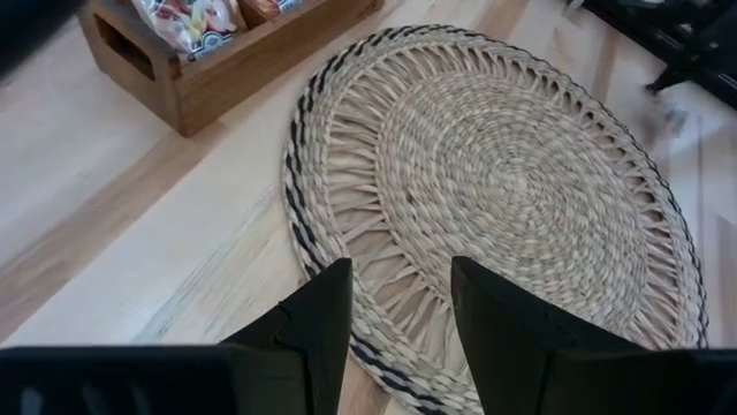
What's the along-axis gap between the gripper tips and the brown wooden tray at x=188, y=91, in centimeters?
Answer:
12.5
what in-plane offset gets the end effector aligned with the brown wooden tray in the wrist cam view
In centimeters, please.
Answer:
11.4 left, 4.8 up
